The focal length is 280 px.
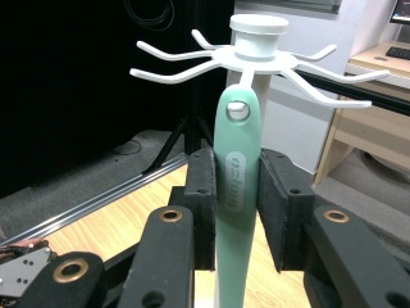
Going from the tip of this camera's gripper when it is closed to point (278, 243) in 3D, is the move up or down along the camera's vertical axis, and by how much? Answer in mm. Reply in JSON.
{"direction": "down", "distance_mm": 17}

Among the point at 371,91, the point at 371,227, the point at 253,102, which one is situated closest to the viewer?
the point at 253,102

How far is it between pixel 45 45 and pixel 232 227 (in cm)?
131.5

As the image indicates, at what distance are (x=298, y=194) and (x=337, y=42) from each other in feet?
4.342

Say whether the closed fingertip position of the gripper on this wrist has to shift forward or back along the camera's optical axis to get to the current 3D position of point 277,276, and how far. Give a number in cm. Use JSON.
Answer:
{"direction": "forward", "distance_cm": 37.3}

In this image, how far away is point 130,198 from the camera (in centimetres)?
63.9

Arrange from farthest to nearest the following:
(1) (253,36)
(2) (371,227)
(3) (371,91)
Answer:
1. (2) (371,227)
2. (3) (371,91)
3. (1) (253,36)

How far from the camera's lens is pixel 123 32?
1.380 meters

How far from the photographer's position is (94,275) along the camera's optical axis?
0.182 ft

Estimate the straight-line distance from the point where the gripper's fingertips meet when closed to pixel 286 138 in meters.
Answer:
1.529

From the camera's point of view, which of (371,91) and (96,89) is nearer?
(371,91)

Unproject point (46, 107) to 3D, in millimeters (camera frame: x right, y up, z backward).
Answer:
(-711, 210, -1263)

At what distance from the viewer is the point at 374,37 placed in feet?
4.264

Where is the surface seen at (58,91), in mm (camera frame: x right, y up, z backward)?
(-663, 282, -1271)

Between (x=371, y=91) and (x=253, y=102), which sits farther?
(x=371, y=91)

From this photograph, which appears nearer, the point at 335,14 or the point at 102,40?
the point at 335,14

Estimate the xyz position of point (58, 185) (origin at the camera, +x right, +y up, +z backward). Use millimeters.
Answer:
(-783, -168, -1500)

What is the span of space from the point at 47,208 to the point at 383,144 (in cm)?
161.5

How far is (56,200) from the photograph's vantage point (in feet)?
4.611

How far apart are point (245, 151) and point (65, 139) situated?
4.881 ft

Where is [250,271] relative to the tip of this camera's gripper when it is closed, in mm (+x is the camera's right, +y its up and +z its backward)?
(70, -201, -380)

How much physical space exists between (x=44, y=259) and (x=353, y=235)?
0.391 metres

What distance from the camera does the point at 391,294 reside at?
47 mm

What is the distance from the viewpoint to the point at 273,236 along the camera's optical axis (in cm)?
8.5

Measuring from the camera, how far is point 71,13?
46.07 inches

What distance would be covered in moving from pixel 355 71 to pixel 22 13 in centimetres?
134.5

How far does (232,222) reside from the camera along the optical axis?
4.62 inches
